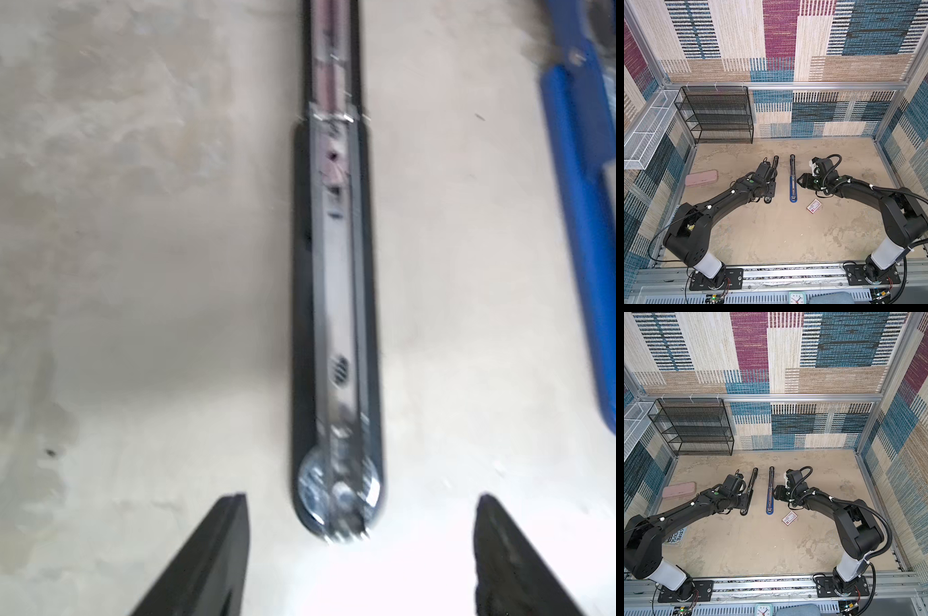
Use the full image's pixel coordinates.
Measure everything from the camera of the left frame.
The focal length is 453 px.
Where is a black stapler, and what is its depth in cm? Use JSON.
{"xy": [335, 294], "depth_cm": 16.5}
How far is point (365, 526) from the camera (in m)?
0.170
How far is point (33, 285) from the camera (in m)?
0.179
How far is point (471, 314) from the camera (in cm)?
18.9
